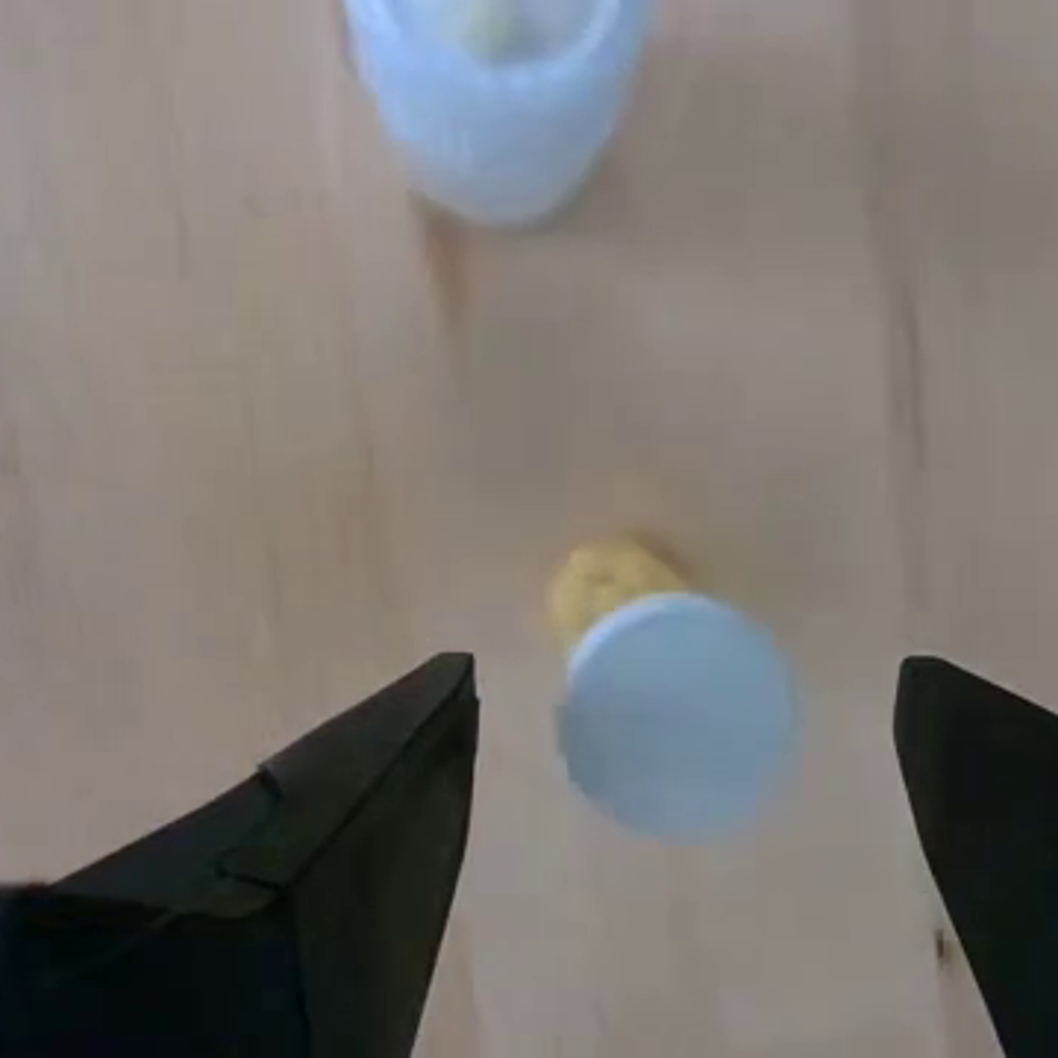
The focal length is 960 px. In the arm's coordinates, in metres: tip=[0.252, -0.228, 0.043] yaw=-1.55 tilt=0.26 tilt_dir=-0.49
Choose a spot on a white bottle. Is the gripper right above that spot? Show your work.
White bottle: pixel (501, 74)
Where the gripper would land: (638, 609)
Error right in the image ≈ -0.023 m
Error up in the image ≈ 0.065 m
Image right, in the arm's axes = (cos(yaw), sin(yaw)) = (cos(-1.55), sin(-1.55)) = (0.021, -1.000)
Image up, in the arm's axes = (-sin(yaw), cos(yaw)) = (1.000, 0.021)
Move = error right · image right + error up · image up = -0.023 · (0.021, -1.000) + 0.065 · (1.000, 0.021) = (0.065, 0.024) m
New position = tip + move = (0.252, -0.228) + (0.065, 0.024) = (0.317, -0.204) m
Length of the move = √(0.065² + 0.024²) = 0.069 m
Lined up (within 0.02 m)? 0.069 ≥ 0.02, so no
